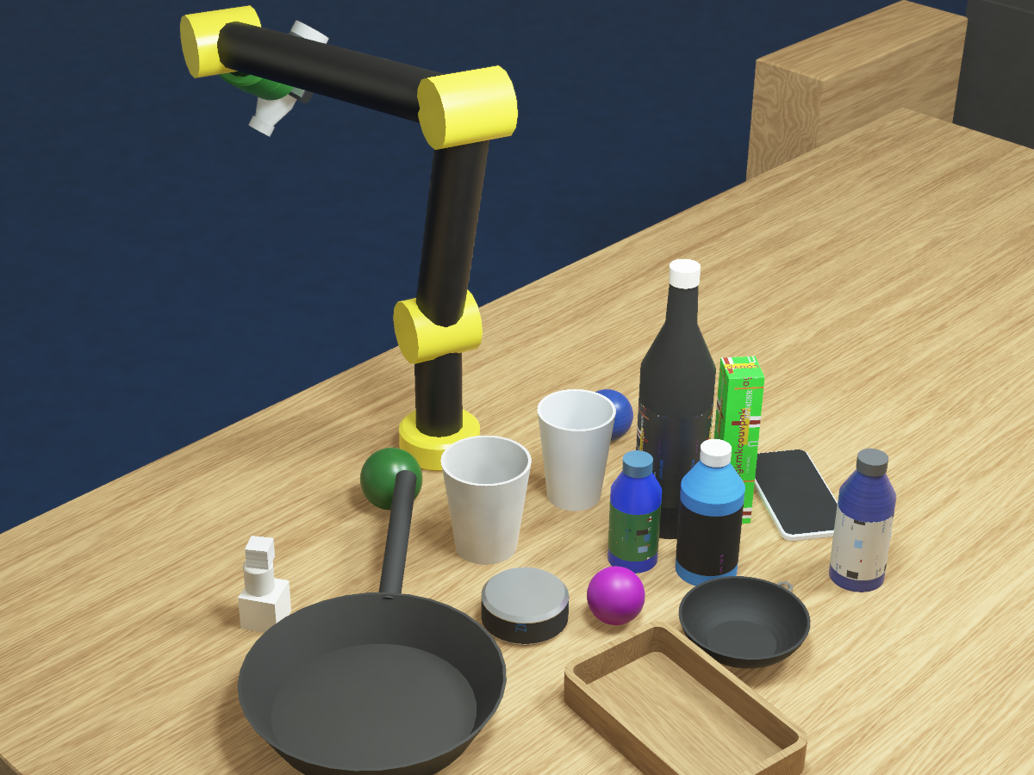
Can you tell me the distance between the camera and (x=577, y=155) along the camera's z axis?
4830mm

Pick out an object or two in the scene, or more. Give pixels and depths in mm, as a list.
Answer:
- bottle [634, 515]: 1694 mm
- phone [795, 495]: 1838 mm

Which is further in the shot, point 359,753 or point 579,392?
point 579,392

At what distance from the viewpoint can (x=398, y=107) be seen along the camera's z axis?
5.462ft

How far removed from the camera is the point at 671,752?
1507 mm

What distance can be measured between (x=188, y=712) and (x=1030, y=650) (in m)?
0.796

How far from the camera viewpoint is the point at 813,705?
156.5cm

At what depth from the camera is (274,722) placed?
5.032ft

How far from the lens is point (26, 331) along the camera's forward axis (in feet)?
12.935

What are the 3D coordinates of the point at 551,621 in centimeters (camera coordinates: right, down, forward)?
(3.3, 22.3, 162.5)

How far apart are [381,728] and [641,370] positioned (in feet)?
1.463

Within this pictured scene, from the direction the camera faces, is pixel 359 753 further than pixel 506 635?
No

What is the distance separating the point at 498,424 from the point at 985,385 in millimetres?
592

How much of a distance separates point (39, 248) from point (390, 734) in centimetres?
306.3

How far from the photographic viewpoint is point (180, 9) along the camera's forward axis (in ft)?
19.216

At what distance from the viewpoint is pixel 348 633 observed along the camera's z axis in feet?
5.327

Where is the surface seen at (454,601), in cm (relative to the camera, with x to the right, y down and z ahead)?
(-6.2, 21.2, 169.1)

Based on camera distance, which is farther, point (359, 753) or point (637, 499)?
point (637, 499)
